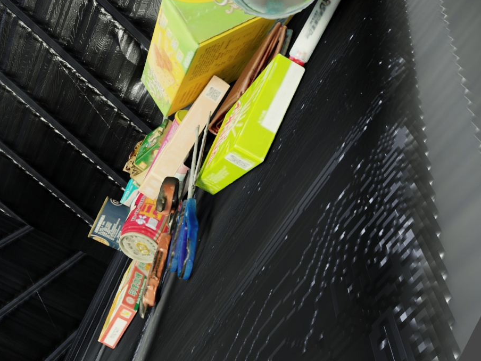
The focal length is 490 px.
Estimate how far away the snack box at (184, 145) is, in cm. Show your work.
Edge pixels: (223, 80), (145, 196)
Real size across the view ≈ 17.6 cm
Size in the image = √((223 − 145)² + (196 − 80)²) = 140 px
Distance from the camera = focal length × real size ÷ size in the image = 490 × 17.6 ÷ 140 = 61.6 cm
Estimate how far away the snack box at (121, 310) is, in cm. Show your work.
Edge pixels: (142, 262), (107, 346)
Real size across the view ≈ 13.2 cm
Size in the image = √((142 − 107)² + (346 − 262)²) = 91 px
Distance from the camera = focal length × real size ÷ size in the image = 490 × 13.2 ÷ 91 = 71.1 cm
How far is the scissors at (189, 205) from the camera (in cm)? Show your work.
Edge pixels: (197, 133), (180, 279)
Real size across the view ≈ 13.9 cm
Size in the image = √((197 − 180)² + (279 − 133)²) = 147 px
Distance from the camera = focal length × real size ÷ size in the image = 490 × 13.9 ÷ 147 = 46.3 cm
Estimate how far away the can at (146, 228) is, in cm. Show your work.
Edge pixels: (155, 200), (127, 256)
Real size across the view ≈ 8.6 cm
Size in the image = √((155 − 127)² + (256 − 200)²) = 63 px
Distance from the camera = focal length × real size ÷ size in the image = 490 × 8.6 ÷ 63 = 66.9 cm
